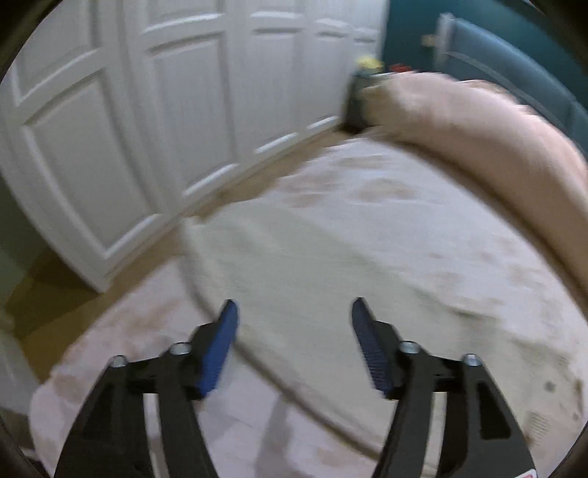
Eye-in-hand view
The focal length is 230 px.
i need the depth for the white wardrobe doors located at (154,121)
0.55m.
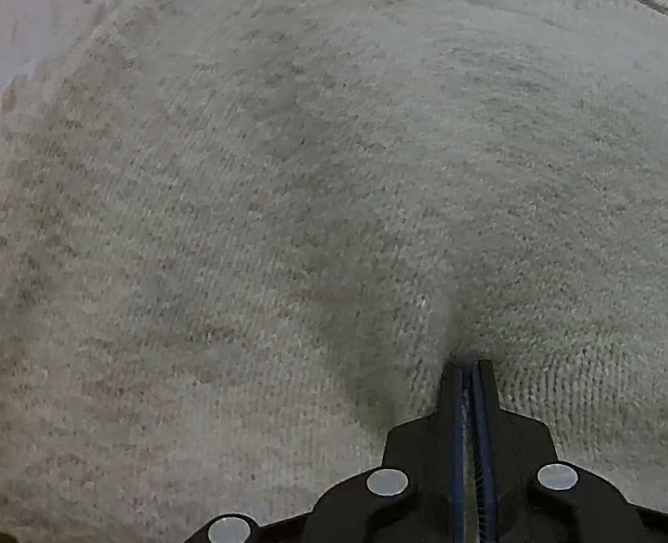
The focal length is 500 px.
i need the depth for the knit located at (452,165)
0.13m.
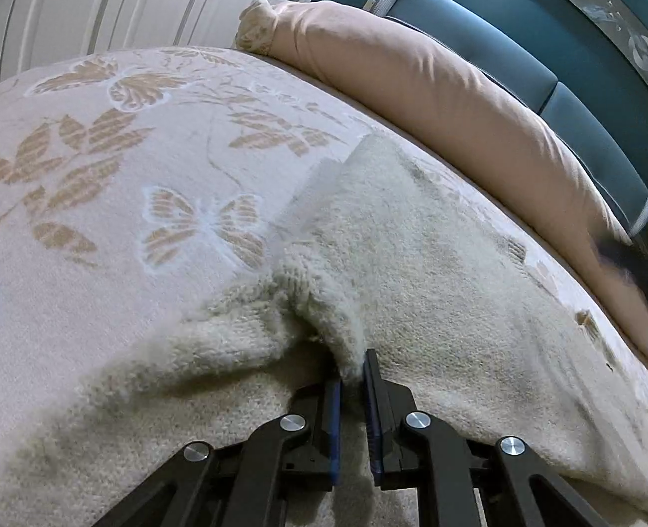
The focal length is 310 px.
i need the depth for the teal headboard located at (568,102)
0.99m.
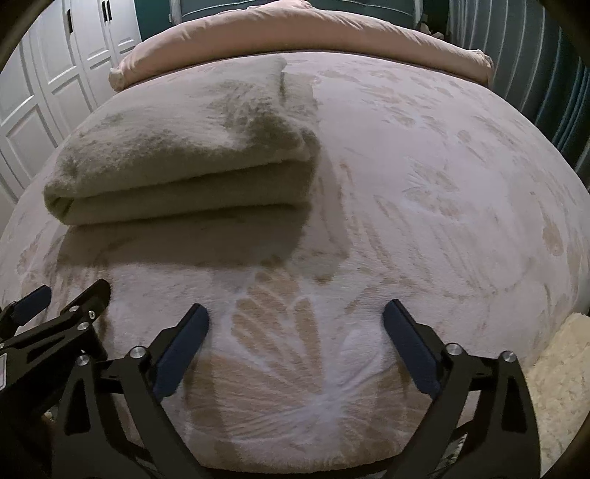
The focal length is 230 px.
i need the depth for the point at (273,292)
0.12m.
